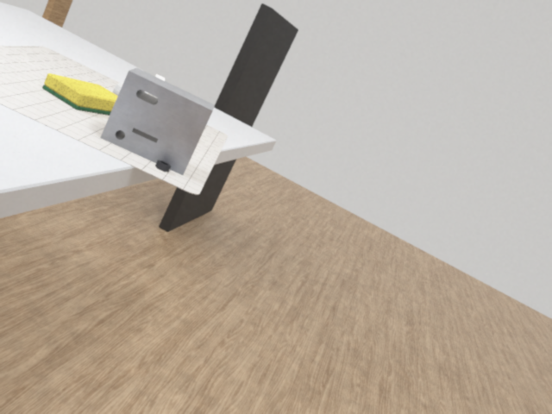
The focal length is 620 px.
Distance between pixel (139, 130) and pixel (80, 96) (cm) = 11.5 centimeters
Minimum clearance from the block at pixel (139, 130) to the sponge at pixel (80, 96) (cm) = 6.0 centimeters
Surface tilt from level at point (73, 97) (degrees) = 89 deg
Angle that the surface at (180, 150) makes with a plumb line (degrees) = 0 deg
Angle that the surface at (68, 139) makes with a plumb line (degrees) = 89 deg
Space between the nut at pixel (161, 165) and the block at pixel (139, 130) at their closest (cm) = 0.7 centimeters
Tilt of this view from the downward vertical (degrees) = 77 deg
